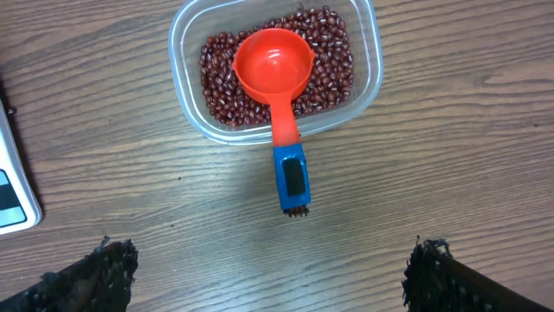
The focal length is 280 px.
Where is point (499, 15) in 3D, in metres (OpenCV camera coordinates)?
(0.234, -0.145, 0.290)

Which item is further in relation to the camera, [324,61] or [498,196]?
[498,196]

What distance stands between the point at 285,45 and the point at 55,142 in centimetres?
24.7

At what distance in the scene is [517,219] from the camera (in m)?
0.312

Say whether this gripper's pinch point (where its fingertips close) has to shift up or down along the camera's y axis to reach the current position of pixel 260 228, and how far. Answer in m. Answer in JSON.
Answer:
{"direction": "down", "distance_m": 0.044}

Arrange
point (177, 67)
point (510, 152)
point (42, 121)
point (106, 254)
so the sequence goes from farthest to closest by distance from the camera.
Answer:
point (510, 152)
point (42, 121)
point (177, 67)
point (106, 254)

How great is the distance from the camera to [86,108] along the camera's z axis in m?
0.279

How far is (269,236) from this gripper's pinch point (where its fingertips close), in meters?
0.212

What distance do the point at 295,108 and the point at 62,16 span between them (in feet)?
0.797

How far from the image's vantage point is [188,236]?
0.296m

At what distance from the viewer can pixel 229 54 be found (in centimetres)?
25.6

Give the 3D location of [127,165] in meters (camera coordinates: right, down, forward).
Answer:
(-0.150, 0.012, 0.286)

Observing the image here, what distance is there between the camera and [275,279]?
12.04 inches

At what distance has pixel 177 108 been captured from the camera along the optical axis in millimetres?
283

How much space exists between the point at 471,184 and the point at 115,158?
379 mm

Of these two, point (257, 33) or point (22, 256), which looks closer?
point (257, 33)

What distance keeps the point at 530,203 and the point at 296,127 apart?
0.969 ft

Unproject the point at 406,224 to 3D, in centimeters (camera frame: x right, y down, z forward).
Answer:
(14.4, 7.6, 30.6)

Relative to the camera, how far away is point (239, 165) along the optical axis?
0.292 m

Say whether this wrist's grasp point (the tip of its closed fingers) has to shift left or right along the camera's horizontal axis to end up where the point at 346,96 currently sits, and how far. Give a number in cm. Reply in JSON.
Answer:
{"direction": "right", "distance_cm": 6.3}

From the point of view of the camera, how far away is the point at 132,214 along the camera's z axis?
0.956 feet

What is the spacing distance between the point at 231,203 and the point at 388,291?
0.661ft

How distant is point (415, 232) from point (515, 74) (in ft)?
0.651

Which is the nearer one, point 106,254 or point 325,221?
point 106,254

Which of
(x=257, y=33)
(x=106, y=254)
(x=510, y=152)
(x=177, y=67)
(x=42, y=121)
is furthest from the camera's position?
(x=510, y=152)

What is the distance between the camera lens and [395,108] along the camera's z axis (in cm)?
29.4

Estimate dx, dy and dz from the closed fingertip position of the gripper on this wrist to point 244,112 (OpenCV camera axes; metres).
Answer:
(-0.027, -0.073, 0.162)
